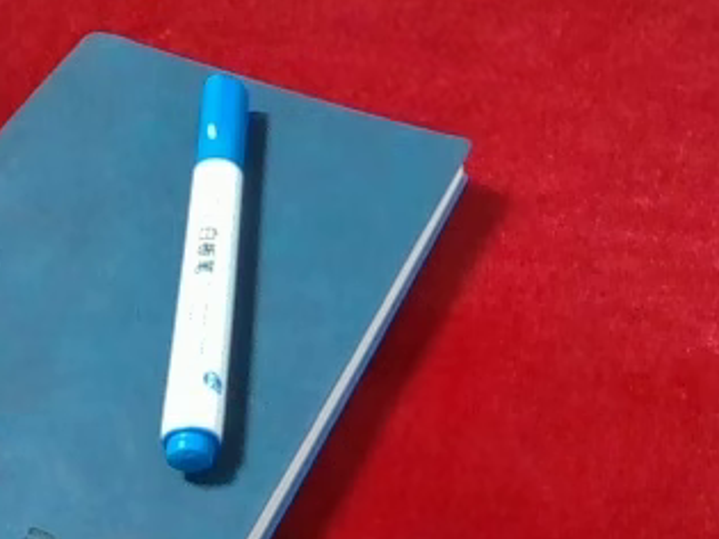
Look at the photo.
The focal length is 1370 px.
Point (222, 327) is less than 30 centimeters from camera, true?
no

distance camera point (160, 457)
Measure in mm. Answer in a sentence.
The depth of point (160, 457) is 390 millimeters.

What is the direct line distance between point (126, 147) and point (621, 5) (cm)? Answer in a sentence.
A straight line from point (126, 147) to point (621, 5) would be 19.9 centimeters long.

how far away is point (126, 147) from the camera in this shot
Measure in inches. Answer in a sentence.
Relative to the camera, point (126, 147) sits at a depth of 18.4 inches.

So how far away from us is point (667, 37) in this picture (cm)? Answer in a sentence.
The distance from the camera to point (667, 37) is 51.5 centimeters.

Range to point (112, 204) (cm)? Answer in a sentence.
The depth of point (112, 204) is 45.1 centimeters.

